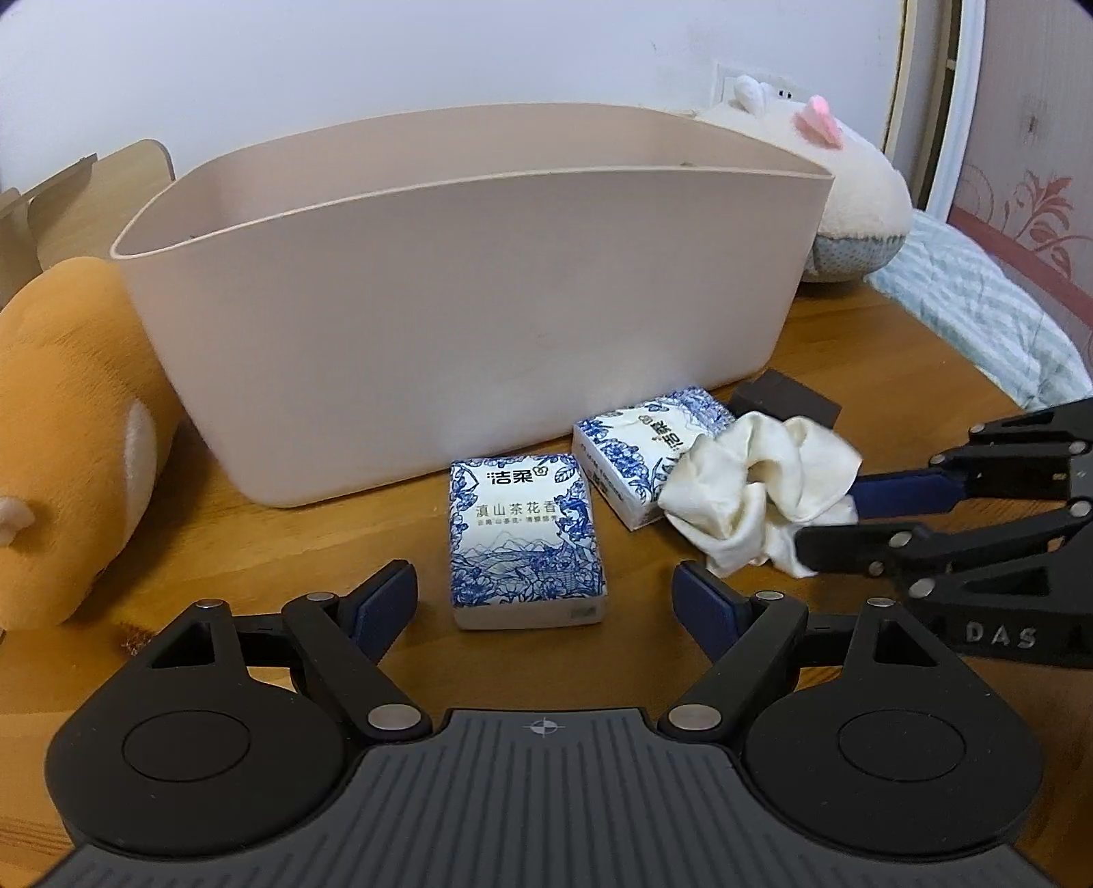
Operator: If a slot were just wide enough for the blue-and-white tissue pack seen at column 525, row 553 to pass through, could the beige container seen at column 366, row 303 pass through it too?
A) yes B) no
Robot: B)
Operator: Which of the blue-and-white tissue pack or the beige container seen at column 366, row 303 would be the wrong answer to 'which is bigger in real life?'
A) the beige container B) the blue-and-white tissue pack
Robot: B)
